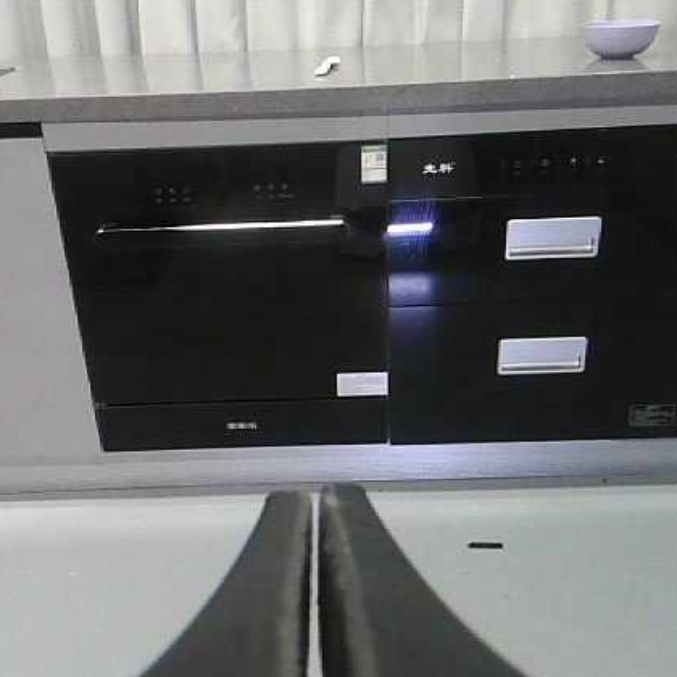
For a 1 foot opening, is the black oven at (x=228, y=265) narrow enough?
no
